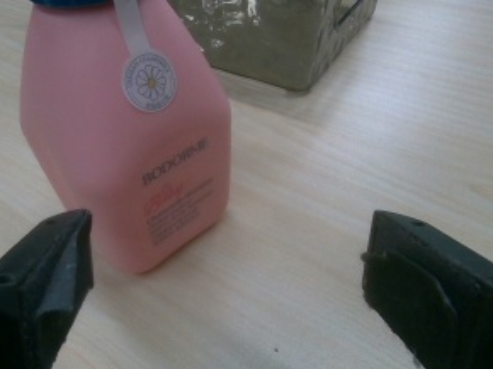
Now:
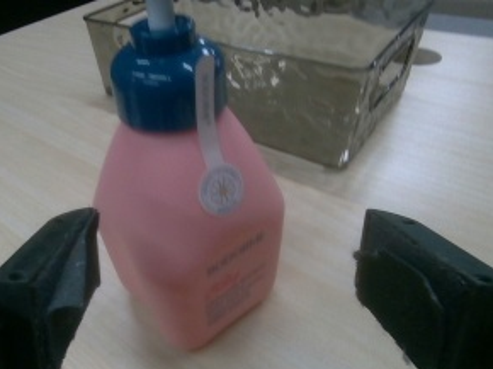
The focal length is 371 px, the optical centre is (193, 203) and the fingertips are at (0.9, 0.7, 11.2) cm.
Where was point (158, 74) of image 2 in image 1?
out of view
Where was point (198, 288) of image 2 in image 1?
[134, 198]
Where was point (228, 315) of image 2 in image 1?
[176, 235]
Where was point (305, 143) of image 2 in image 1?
[264, 66]
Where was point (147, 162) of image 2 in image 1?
[61, 47]
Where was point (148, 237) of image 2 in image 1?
[72, 136]
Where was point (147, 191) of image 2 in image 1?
[65, 83]
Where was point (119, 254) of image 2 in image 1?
[51, 167]
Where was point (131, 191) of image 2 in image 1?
[50, 86]
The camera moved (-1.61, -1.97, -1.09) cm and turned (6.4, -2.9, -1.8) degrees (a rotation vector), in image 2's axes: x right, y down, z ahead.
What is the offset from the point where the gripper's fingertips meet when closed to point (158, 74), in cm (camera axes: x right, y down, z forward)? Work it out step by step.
Same point in image 1: out of view, so can't triangulate
Depth ≈ 10.8 cm
Right of the camera = (x - centre x) × depth / focal length = (158 - 193) × 10.8 / 371 = -1.0 cm
Down from the camera = (y - centre y) × depth / focal length = (74 - 203) × 10.8 / 371 = -3.8 cm
From the fingertips = (right, down, depth) - fingertips = (-1.0, -3.8, 10.8) - (0.9, 0.7, 11.2) = (-1.9, -4.5, -0.4) cm
Would the fingertips close on that exact spot? no
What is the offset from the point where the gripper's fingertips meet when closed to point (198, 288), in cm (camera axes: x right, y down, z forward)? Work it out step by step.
Same point in image 1: (134, 198)
Lens distortion: small
With the camera's turn undone = (134, 198) rotated by (-6.4, 2.9, 1.8) degrees = (152, 238)
Shift in y = 238 - 288 = -50 px
Pixels from centre = 238 - 203 = 35 px
Depth = (focal length × move down - pixels from centre × move ahead) / shift = (371 × (-1.97) - 35 × (-1.09)) / (-50) = (-730.87 - (-38.15)) / (-50) = -692.72 / (-50) = 13.9 cm
Right of the camera = (x - centre x) × depth / focal length = (198 - 193) × 13.9 / 371 = 0.2 cm
Down from the camera = (y - centre y) × depth / focal length = (288 - 203) × 13.9 / 371 = 3.2 cm
From the fingertips = (right, down, depth) - fingertips = (0.2, 3.2, 13.9) - (0.9, 0.7, 11.2) = (-0.7, 2.5, 2.7) cm
Would the fingertips close on that exact spot? no
